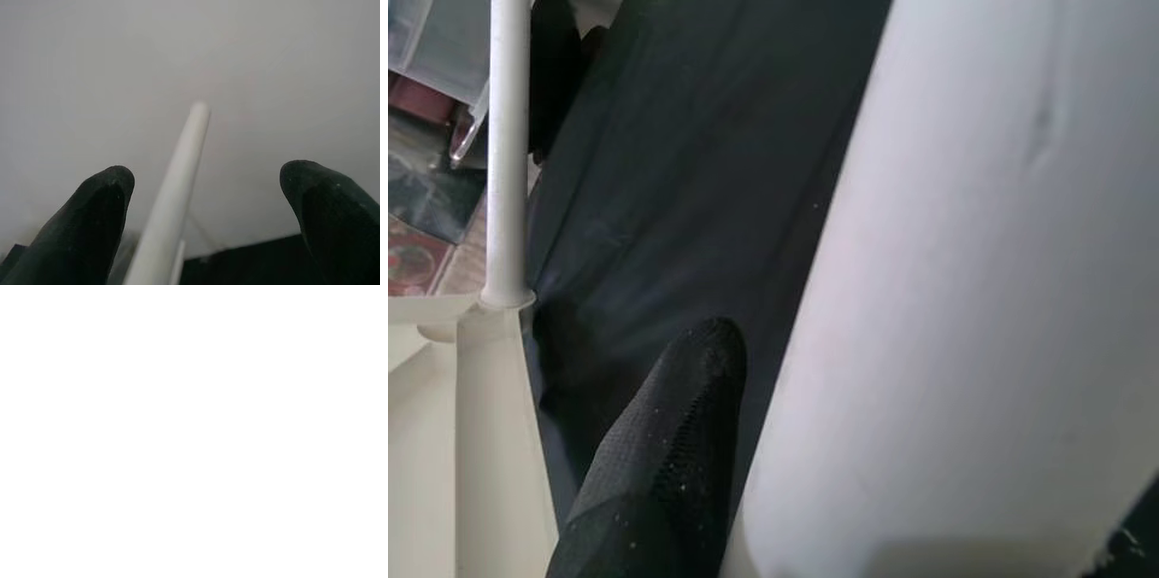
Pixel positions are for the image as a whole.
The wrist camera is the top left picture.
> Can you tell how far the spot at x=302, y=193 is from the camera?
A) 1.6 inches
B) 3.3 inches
B
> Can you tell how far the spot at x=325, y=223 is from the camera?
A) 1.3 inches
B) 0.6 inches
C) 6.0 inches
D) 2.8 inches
D
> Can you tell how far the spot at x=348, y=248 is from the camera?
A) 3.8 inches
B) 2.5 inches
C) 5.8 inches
B
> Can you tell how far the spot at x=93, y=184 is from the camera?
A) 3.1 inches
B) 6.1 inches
A
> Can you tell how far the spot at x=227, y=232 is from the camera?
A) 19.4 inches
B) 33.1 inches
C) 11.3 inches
B
